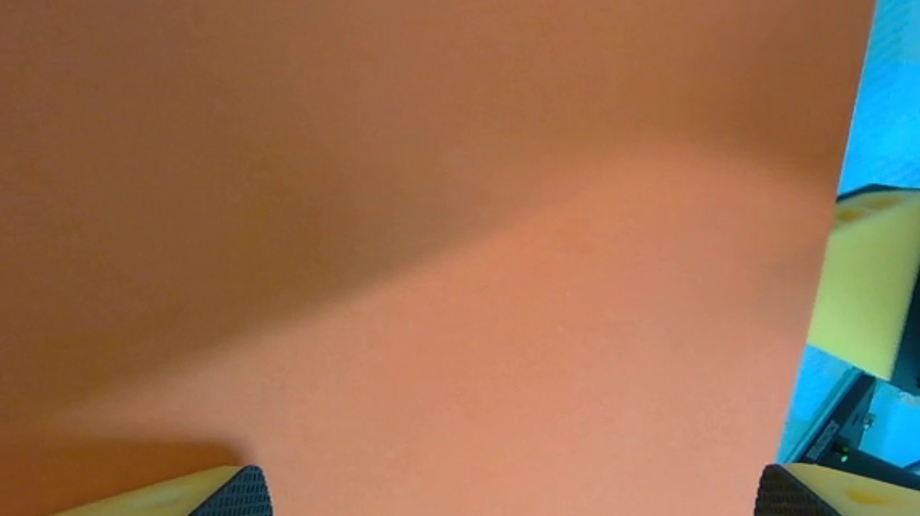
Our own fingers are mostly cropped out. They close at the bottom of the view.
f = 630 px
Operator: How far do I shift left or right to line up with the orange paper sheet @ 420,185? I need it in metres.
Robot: 0.014 m to the left
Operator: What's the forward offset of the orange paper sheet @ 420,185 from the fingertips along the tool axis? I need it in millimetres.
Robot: 29 mm
